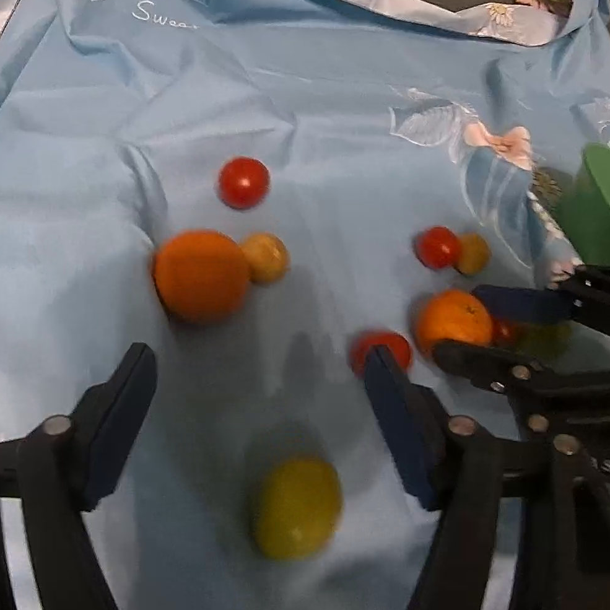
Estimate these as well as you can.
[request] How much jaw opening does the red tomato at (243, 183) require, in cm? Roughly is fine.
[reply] roughly 3 centimetres
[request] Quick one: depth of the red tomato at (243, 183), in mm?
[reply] roughly 217 millimetres
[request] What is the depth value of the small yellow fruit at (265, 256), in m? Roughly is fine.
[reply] roughly 0.19 metres
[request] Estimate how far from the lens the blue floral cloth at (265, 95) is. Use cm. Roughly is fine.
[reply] roughly 27 centimetres
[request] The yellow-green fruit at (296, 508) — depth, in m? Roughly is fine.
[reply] roughly 0.11 metres
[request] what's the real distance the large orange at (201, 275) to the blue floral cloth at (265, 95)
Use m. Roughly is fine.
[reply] roughly 0.17 metres
